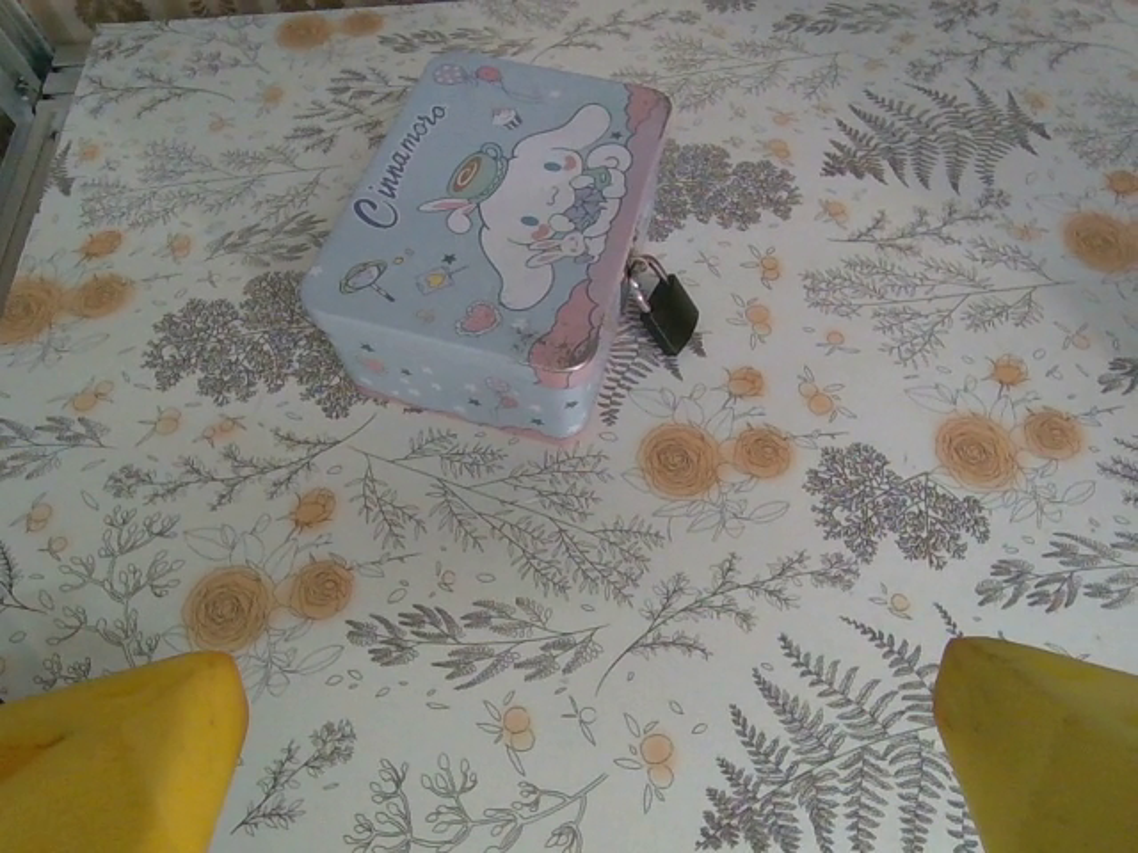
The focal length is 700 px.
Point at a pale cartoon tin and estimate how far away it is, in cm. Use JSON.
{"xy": [480, 231], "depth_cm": 30.6}
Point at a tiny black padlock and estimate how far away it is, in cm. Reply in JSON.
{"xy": [667, 311], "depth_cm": 35.3}
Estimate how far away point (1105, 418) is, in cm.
34.8
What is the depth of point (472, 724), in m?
0.284
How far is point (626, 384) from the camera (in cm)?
35.7
